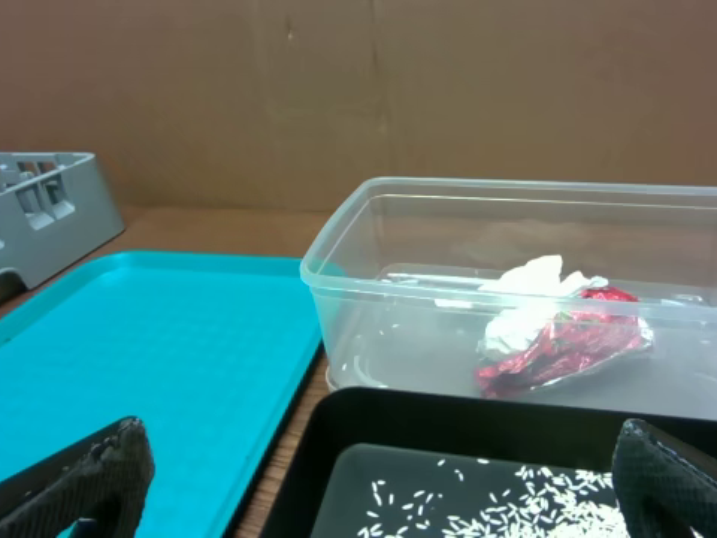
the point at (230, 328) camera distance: 17.2 inches
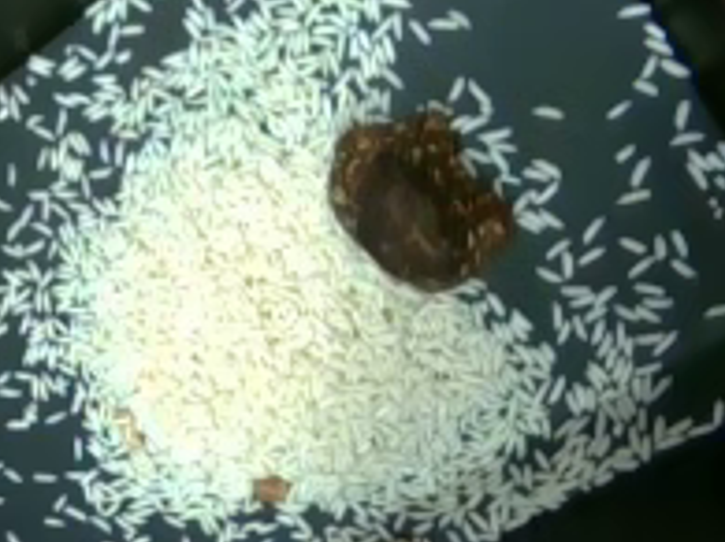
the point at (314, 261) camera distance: 11.8 inches
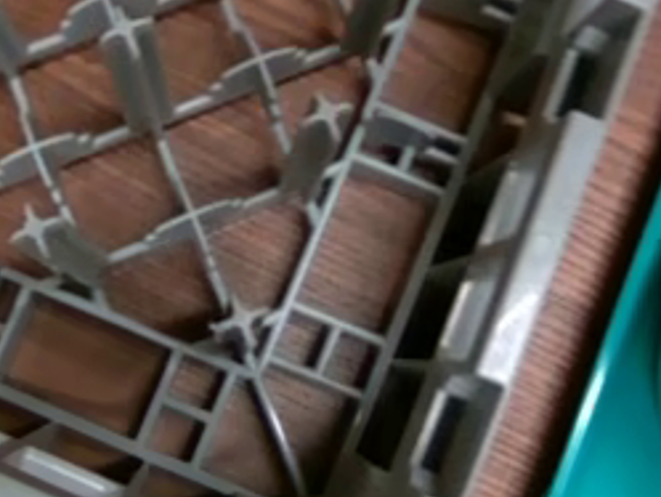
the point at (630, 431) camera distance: 11.8 inches
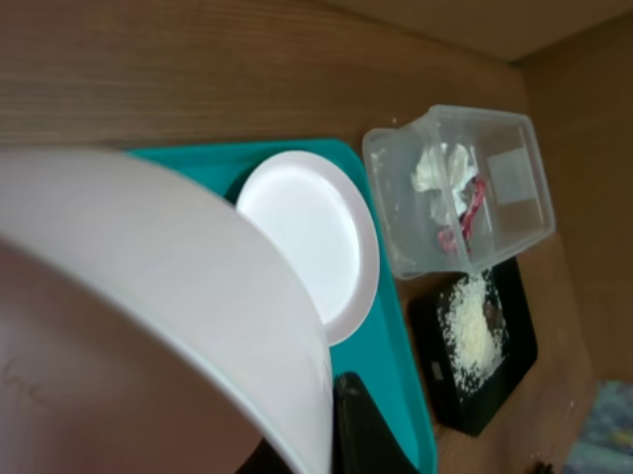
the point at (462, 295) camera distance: 24.3 inches
